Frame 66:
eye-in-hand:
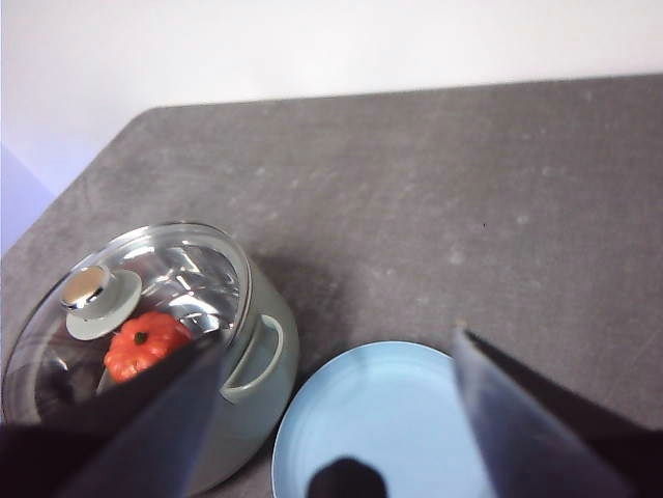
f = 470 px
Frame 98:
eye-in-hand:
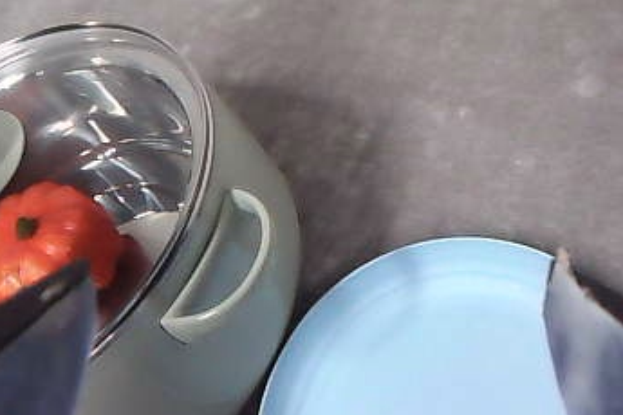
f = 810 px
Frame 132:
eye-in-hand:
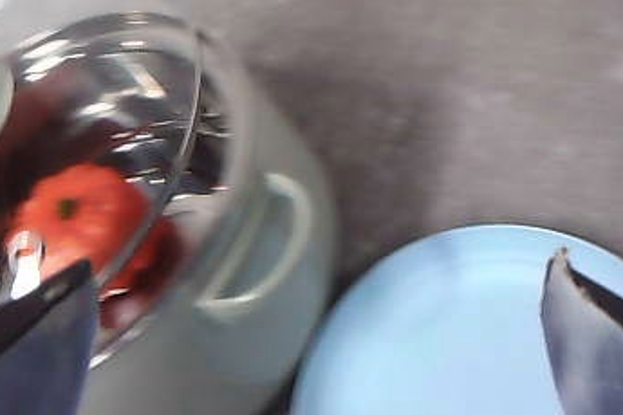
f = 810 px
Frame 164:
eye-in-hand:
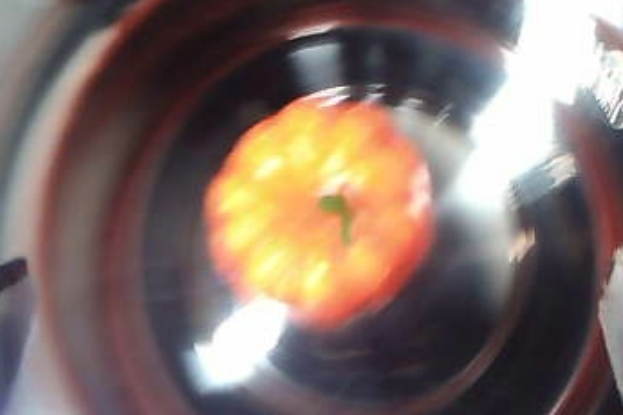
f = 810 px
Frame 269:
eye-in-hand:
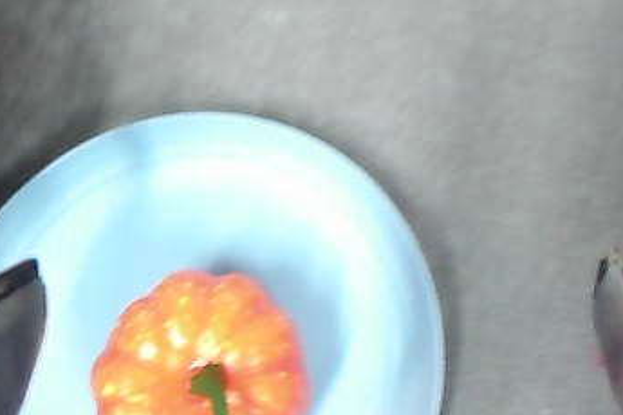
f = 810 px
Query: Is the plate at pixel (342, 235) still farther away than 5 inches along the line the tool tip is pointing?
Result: Yes
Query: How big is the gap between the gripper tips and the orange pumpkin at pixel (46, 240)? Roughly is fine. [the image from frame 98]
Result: About 13 inches
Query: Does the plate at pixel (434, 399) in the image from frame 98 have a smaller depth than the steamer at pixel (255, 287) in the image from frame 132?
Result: No
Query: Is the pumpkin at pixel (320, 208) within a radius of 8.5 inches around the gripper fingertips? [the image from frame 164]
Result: Yes
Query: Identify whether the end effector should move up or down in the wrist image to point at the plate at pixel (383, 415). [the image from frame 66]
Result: Down
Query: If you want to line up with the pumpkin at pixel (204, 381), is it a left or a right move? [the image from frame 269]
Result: Left
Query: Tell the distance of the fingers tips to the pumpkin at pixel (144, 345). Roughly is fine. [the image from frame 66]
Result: About 14 inches
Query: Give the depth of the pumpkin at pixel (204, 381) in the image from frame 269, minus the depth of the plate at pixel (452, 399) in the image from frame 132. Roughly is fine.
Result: -5 inches
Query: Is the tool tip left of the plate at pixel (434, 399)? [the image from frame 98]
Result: Yes
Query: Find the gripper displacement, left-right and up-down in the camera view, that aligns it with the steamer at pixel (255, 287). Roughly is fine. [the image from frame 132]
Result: Left: 1 inch, then down: 5 inches
